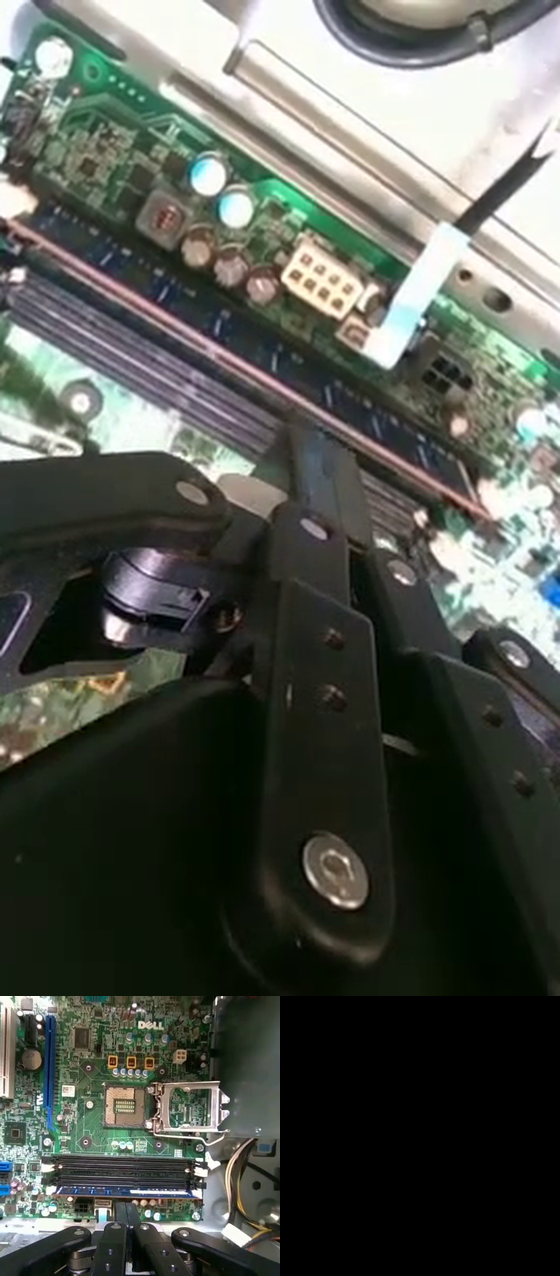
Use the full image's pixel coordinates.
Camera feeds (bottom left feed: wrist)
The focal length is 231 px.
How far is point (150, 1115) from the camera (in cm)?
23.5
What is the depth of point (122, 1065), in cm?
23.3
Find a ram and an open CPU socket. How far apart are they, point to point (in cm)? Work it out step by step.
Ram: pixel (123, 1191), depth ≈ 22.0 cm
Open CPU socket: pixel (126, 1106), depth ≈ 23.4 cm
Offset across the image ≈ 8.3 cm
Depth offset = 23.4 - 22.0 = 1.4 cm
Straight-line distance = √(offset across the image² + depth offset²) = √(8.3² + 1.4²) = 8.4 cm
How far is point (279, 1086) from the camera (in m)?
0.15
